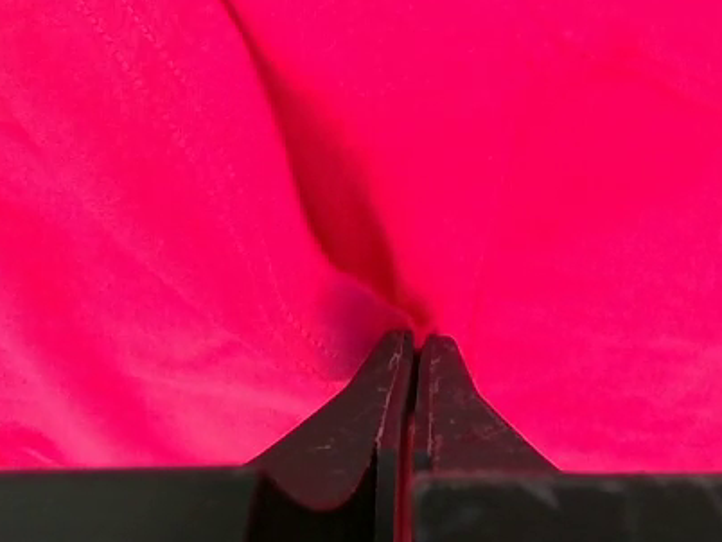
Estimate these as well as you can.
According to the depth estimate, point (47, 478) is 1.4 inches from the camera.
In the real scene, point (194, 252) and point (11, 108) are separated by 1.8 inches, point to point.
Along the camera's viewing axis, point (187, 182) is 6.2 inches out.
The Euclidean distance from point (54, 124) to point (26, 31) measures 0.7 inches.
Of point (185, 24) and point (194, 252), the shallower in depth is point (185, 24).
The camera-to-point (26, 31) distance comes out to 5.5 inches.
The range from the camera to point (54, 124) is 5.9 inches.
